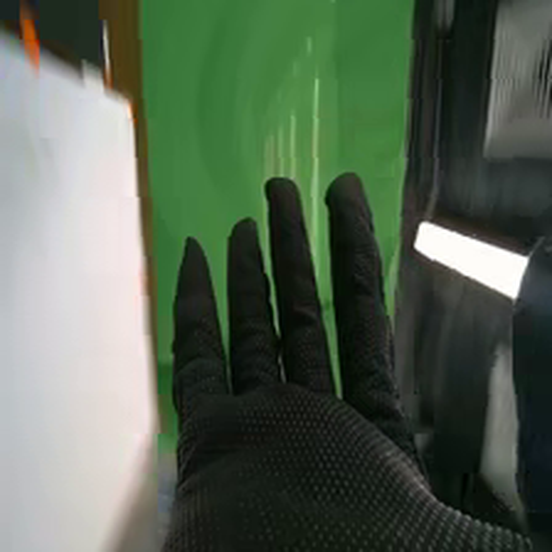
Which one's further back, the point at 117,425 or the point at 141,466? The farther one is the point at 141,466.
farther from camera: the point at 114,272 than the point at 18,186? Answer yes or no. yes
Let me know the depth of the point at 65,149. Looks like 26.5 centimetres.
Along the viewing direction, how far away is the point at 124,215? It's roughly 39.0 centimetres from the lens.
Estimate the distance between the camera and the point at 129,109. Somewhere near 41.3 centimetres.
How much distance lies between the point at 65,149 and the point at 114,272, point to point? Looks like 11.6 centimetres.
